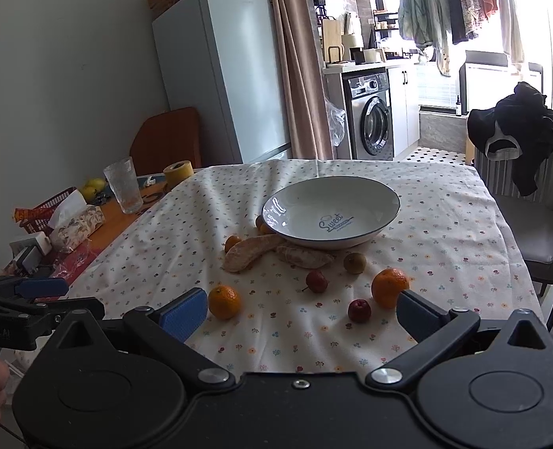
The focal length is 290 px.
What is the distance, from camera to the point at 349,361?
0.25 m

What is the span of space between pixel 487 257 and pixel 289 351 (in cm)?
27.4

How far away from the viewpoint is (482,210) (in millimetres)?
395

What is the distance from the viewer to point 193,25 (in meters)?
1.03

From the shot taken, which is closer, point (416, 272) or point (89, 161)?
point (416, 272)

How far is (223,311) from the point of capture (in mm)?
319

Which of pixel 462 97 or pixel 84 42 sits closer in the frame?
pixel 84 42

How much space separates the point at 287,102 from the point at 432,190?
1.05 meters

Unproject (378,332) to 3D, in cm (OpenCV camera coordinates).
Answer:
(10.2, 11.0, 27.2)

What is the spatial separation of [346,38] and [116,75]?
1.62 metres

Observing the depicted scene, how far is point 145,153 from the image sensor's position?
4.474ft

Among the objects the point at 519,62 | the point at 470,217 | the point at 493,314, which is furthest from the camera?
the point at 519,62

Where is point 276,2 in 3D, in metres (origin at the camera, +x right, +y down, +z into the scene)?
(-0.026, -1.055, 1.119)

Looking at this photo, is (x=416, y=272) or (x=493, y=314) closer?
(x=493, y=314)

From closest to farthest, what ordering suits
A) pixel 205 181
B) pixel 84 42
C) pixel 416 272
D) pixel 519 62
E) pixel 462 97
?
1. pixel 416 272
2. pixel 205 181
3. pixel 84 42
4. pixel 519 62
5. pixel 462 97

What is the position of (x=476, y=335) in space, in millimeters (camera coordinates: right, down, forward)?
(60, 34, 69)

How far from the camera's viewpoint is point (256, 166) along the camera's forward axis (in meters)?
0.77

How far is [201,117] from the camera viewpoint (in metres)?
1.30

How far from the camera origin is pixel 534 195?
3.070ft

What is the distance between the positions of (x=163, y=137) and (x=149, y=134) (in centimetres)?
10.2

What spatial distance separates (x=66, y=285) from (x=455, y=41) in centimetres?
229.5

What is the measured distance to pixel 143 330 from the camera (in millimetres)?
75

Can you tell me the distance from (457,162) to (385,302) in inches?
97.02
